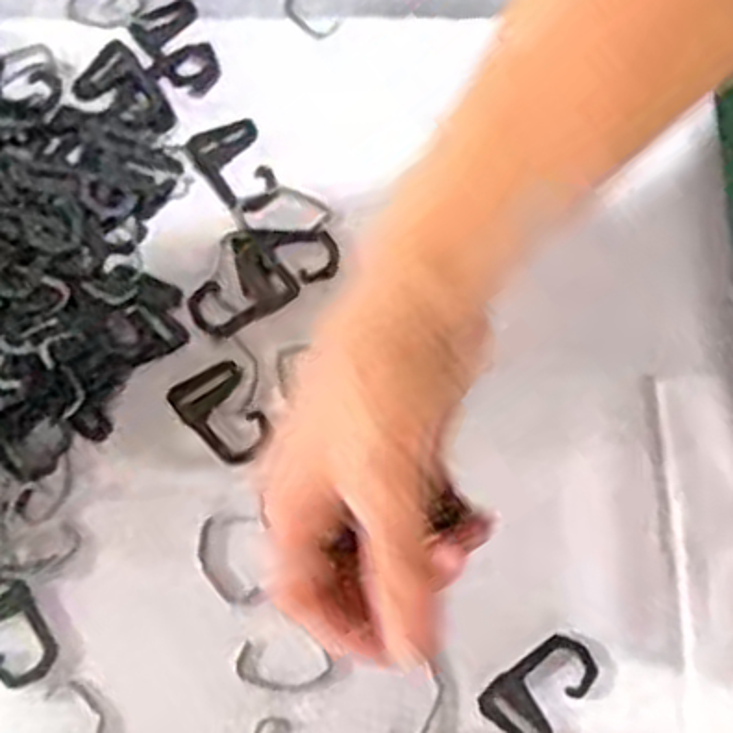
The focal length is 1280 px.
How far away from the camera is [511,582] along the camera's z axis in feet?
1.55

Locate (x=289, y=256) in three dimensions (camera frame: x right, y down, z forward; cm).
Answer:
(-3.1, -4.5, 53.1)

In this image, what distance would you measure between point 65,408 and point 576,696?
22.1 centimetres

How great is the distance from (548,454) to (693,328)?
0.269 ft

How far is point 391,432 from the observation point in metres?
0.37

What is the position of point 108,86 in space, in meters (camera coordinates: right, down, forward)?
(-0.111, -0.120, 0.561)

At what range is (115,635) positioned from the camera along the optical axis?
47.3cm

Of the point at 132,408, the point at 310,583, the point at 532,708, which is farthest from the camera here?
the point at 132,408

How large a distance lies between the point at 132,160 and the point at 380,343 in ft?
0.74

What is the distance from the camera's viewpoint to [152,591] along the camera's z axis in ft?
1.57

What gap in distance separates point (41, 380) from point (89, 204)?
8.0cm

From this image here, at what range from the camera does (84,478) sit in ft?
1.63

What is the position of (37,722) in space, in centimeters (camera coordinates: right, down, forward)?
(-11.7, 12.7, 46.1)

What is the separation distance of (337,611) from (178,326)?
6.43 inches

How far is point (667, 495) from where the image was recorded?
1.609ft

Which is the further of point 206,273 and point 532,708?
point 206,273

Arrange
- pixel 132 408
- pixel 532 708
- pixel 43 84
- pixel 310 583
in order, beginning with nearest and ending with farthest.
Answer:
pixel 310 583 → pixel 532 708 → pixel 132 408 → pixel 43 84

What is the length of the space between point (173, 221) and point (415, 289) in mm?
212

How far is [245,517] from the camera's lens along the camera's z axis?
0.49m

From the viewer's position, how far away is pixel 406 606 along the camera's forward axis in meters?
0.37

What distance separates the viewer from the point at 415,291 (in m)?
0.35

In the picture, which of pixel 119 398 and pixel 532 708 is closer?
pixel 532 708

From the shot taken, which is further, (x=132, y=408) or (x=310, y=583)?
(x=132, y=408)
